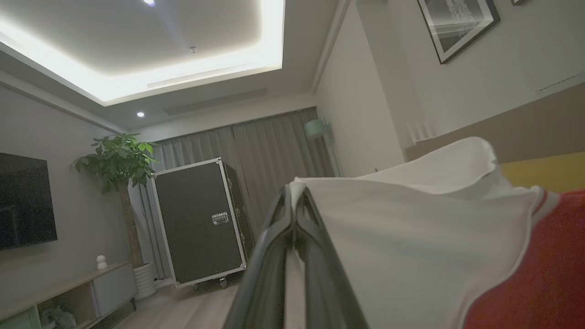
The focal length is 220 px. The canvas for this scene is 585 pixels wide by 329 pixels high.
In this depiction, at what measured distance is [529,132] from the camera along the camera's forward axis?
0.848m

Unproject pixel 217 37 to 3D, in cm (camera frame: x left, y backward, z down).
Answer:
(78.8, -231.7, -144.0)

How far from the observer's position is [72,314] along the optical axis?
5.490 ft

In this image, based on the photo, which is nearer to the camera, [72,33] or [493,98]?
[493,98]

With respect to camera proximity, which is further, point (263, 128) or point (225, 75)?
point (263, 128)

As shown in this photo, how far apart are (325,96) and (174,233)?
2.507 metres

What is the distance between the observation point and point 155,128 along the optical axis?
335.7 cm

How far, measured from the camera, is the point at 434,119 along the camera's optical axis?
1.641 meters

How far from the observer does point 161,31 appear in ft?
6.772

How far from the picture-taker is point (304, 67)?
298.5 centimetres

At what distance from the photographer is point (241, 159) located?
348.1cm

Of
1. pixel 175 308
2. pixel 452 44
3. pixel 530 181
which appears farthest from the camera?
pixel 175 308

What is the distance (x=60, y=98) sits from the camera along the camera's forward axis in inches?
86.02

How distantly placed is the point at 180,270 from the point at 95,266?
2.937ft

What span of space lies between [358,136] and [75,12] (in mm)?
2680

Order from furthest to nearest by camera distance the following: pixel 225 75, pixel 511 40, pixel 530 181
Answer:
pixel 225 75
pixel 511 40
pixel 530 181

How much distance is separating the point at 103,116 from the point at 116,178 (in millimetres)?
1027

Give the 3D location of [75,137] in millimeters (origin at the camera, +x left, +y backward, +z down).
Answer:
(2341, -2317, -398)

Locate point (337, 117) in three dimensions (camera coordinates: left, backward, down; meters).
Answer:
(-0.575, -2.866, -0.727)

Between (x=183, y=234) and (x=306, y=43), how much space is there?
2456 millimetres

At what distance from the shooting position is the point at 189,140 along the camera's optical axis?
135.69 inches

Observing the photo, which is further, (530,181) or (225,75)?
(225,75)

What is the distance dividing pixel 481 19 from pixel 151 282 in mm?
3608
